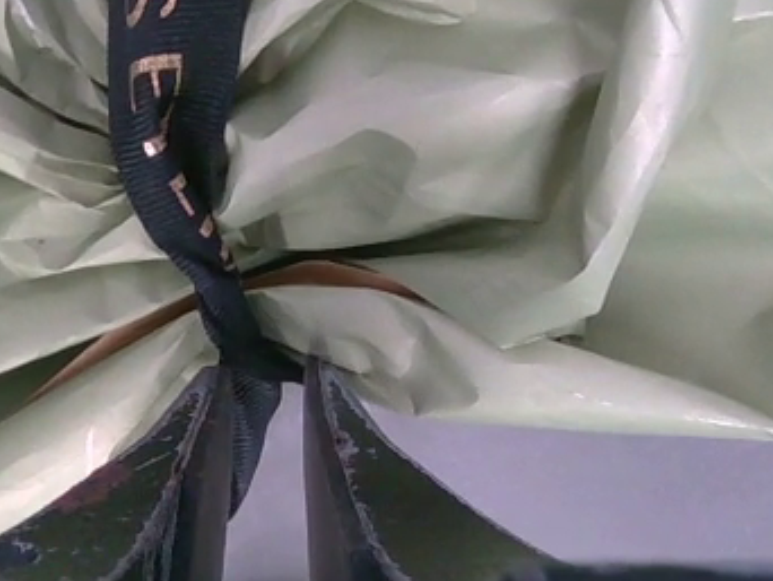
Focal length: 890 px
[request] In this wrist-cam shot, is the black ribbon seen at (x=166, y=50) on the left or the right side of the fingers?
[reply] left
[request] Quick check: fingertips to the black ribbon seen at (x=166, y=50), along the approach axis, how far?
[reply] 0.7 in
